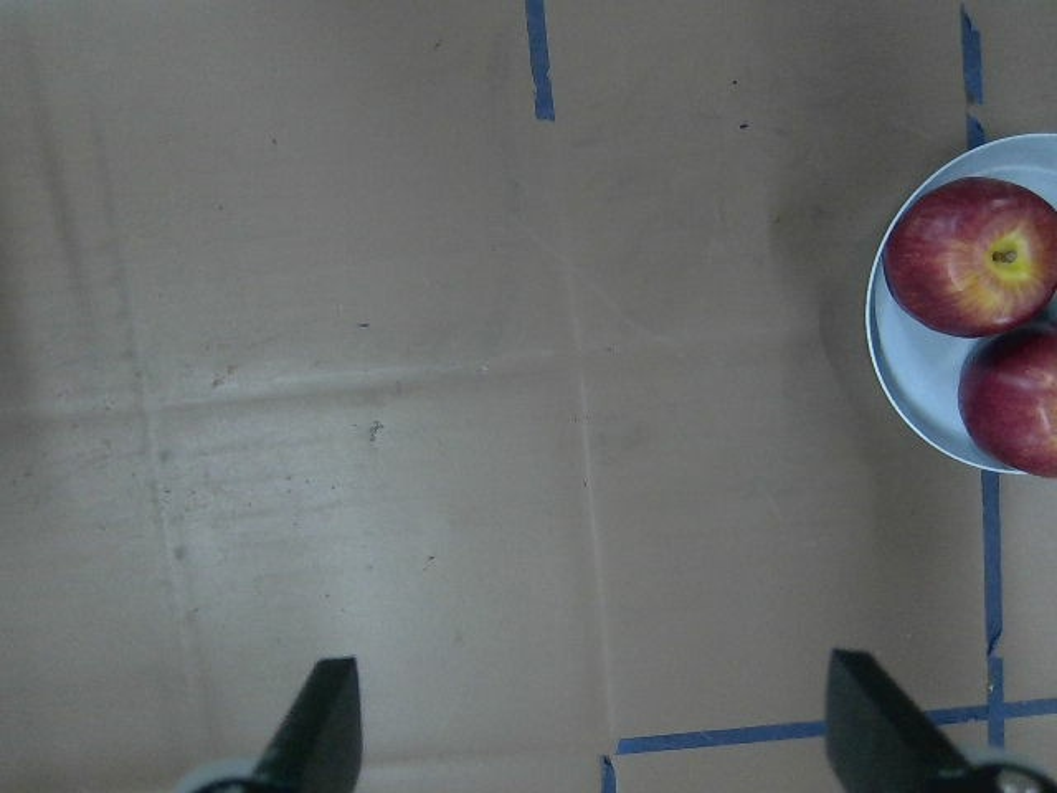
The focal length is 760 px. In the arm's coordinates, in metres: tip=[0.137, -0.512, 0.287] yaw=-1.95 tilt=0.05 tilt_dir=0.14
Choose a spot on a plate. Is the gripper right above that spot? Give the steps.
Plate: at (919, 362)
Where the gripper would land: (566, 471)
Error right in the image ~ 0.196 m
Error up in the image ~ 0.061 m
Image right, in the arm's axes = (cos(yaw), sin(yaw)) = (cos(-1.95), sin(-1.95)) = (-0.370, -0.929)
Image up, in the arm's axes = (-sin(yaw), cos(yaw)) = (0.929, -0.370)
Move = error right * image right + error up * image up = 0.196 * (-0.370, -0.929) + 0.061 * (0.929, -0.370) = (-0.016, -0.205) m
New position = tip + move = (0.137, -0.512) + (-0.016, -0.205) = (0.121, -0.717) m
Length of the move = sqrt((-0.016)**2 + (-0.205)**2) = 0.206 m
Lined up (within 0.02 m)? 0.206 >= 0.02, so no
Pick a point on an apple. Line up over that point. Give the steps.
Apple: at (970, 255)
Where the gripper would land: (566, 471)
Error right in the image ~ 0.190 m
Error up in the image ~ 0.112 m
Image right, in the arm's axes = (cos(yaw), sin(yaw)) = (cos(-1.95), sin(-1.95)) = (-0.370, -0.929)
Image up, in the arm's axes = (-sin(yaw), cos(yaw)) = (0.929, -0.370)
Move = error right * image right + error up * image up = 0.190 * (-0.370, -0.929) + 0.112 * (0.929, -0.370) = (0.034, -0.218) m
New position = tip + move = (0.137, -0.512) + (0.034, -0.218) = (0.171, -0.730) m
Length of the move = sqrt(0.034**2 + (-0.218)**2) = 0.221 m
Lined up before moving (within 0.02 m)? 0.221 >= 0.02, so no
